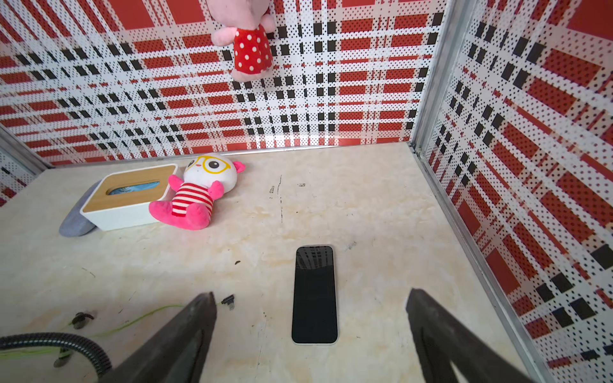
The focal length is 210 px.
Operator: What's the camera's distance to the phone at (314, 319)?
Robot: The camera is 335 mm from the phone at (314, 319).
Operator: Is the separation between the pink plush toy at (209, 176) and the tool tip below 200 mm?
Robot: no
Operator: In which direction and by how much should the end effector translate sideways to align with the phone at (314, 319)?
Robot: 6 mm to the right or so.
